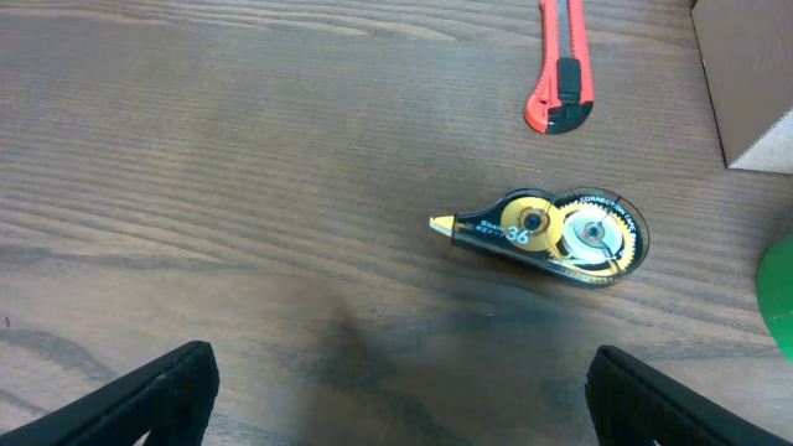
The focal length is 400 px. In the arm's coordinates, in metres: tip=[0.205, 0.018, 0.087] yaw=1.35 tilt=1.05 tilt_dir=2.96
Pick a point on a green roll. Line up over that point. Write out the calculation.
Green roll: at (775, 273)
Going straight down, the gripper lands at: (414, 423)
Error right in the picture: about 0.164 m
Error up in the picture: about 0.057 m
Picture right, in the arm's axes = (cos(yaw), sin(yaw)) = (cos(1.35), sin(1.35)) = (0.219, 0.976)
Picture up, in the arm's axes = (-sin(yaw), cos(yaw)) = (-0.976, 0.219)
Move = error right * picture right + error up * picture up = 0.164 * (0.219, 0.976) + 0.057 * (-0.976, 0.219) = (-0.020, 0.173) m
New position = tip + move = (0.205, 0.018) + (-0.020, 0.173) = (0.185, 0.191) m
Distance to move = sqrt((-0.020)^2 + 0.173^2) = 0.174 m
Lined up before moving (within 0.02 m)? 0.174 >= 0.02, so no
